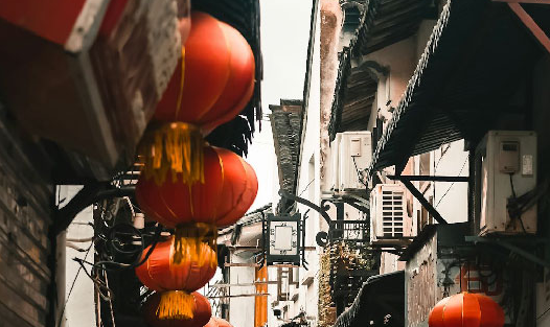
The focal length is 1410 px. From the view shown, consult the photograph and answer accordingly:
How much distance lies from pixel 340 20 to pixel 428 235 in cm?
2059

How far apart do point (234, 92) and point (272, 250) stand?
92.8ft

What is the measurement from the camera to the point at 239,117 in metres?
8.55

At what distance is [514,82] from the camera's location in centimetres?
1510

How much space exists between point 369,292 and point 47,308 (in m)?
11.2

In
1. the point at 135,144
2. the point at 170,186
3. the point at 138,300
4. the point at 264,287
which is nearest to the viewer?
the point at 135,144

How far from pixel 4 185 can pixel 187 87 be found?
259 cm

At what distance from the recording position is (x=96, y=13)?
3.72m

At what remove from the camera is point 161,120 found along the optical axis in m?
5.81

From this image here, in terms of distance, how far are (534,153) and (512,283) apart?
2.61 metres

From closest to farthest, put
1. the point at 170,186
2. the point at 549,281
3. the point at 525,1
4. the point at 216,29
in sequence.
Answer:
the point at 216,29 → the point at 170,186 → the point at 525,1 → the point at 549,281

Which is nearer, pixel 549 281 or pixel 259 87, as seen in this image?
pixel 259 87

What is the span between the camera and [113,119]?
14.9 ft

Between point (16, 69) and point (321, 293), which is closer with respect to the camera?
point (16, 69)

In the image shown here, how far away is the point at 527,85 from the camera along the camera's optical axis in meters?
14.7

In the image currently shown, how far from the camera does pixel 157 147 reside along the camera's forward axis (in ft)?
19.0

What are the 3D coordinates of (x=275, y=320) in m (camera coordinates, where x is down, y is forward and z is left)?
(5.62, 50.37, -0.01)

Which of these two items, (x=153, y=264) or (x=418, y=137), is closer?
(x=153, y=264)

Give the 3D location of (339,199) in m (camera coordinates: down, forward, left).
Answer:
(0.74, 29.42, -1.34)

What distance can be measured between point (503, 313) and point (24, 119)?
10568mm

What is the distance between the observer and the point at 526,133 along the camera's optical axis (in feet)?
44.1

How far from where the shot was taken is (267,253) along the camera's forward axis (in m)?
34.0

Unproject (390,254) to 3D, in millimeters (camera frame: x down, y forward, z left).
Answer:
(1814, 27973, -2303)
